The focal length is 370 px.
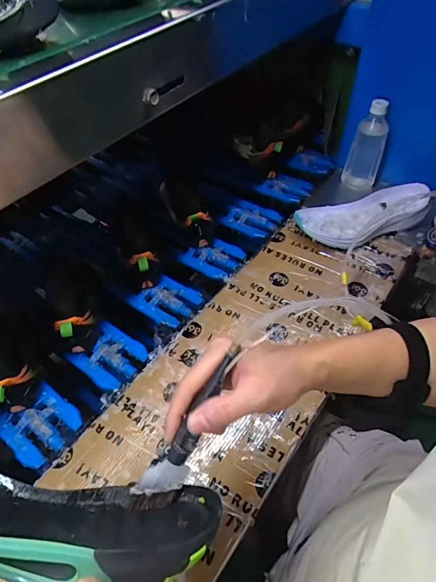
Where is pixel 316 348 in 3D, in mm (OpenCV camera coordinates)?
(88, 52, 333)

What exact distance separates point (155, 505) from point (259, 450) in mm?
202

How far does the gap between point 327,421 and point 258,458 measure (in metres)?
0.207

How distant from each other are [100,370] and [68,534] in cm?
35.2

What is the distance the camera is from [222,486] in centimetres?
45.4

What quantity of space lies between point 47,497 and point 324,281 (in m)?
0.519

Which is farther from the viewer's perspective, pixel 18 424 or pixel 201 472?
pixel 18 424

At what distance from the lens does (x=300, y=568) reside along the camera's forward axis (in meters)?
0.388

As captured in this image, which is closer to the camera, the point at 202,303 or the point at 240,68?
the point at 202,303

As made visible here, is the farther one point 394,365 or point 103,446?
point 103,446

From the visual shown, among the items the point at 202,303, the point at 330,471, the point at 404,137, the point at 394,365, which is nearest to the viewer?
the point at 394,365

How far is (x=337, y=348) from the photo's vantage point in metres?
0.339

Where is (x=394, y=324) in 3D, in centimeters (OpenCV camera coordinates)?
(18.2, 3.5, 38.3)

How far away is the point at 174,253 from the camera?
0.790 m

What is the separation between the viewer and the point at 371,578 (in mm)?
257

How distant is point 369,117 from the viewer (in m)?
0.714

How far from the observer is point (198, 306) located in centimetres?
68.3

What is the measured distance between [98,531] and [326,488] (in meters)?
0.350

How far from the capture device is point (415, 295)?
77.7 centimetres

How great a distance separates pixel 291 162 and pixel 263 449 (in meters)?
0.763

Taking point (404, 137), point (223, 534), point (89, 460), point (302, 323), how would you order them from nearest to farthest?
point (223, 534)
point (89, 460)
point (302, 323)
point (404, 137)

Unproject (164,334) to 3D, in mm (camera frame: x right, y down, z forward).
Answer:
(-92, 74, 635)

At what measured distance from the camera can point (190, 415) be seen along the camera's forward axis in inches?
11.59
